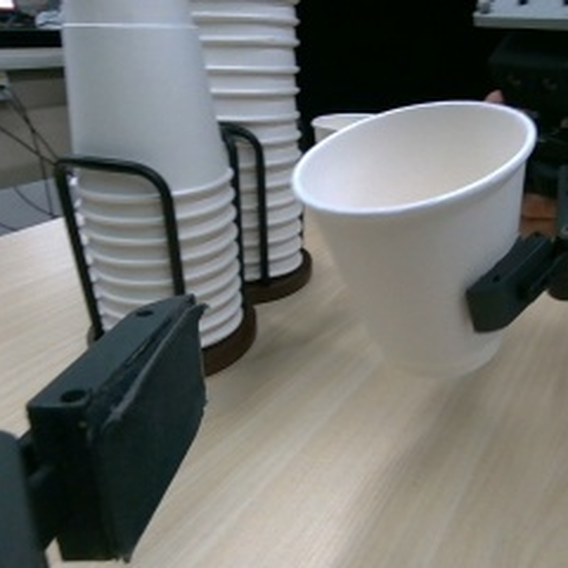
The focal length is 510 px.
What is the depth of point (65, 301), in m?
0.372
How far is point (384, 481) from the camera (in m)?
0.238
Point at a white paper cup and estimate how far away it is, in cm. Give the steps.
Pixel: (410, 183)
Edges: (381, 350), (423, 105)
Size in pixels = √((423 - 381)² + (350 - 105)²) = 249 px
Actual size ≈ 10.6 cm
Depth = focal length × actual size / size in pixels = 510 × 10.6 / 249 = 21.7 cm
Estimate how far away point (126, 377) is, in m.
0.073
